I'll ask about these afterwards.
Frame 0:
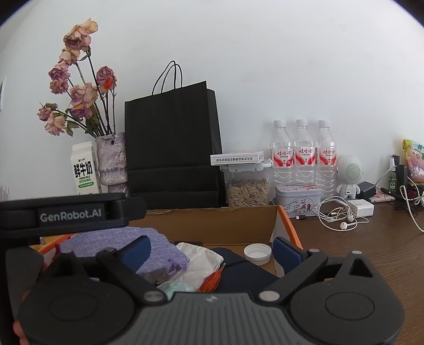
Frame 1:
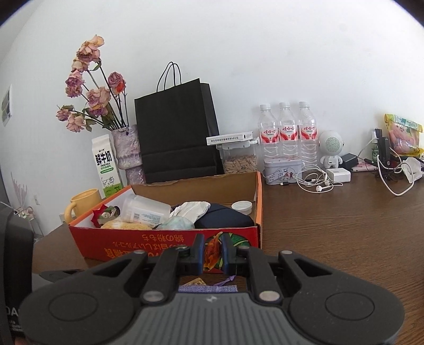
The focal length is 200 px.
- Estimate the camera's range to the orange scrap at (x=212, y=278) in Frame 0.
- 0.174 meters
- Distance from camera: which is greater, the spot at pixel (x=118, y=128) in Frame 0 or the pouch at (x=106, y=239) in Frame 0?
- the spot at pixel (x=118, y=128) in Frame 0
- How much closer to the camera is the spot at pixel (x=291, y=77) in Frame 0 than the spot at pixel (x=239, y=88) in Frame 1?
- 0.121 meters
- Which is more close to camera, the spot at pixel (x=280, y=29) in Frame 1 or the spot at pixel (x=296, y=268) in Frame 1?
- the spot at pixel (x=296, y=268) in Frame 1
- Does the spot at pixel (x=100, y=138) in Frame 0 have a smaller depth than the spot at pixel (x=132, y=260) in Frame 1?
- no
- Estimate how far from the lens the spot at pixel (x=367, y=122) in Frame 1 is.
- 0.492 meters
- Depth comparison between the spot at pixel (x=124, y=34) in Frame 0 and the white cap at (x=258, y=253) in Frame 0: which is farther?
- the spot at pixel (x=124, y=34) in Frame 0
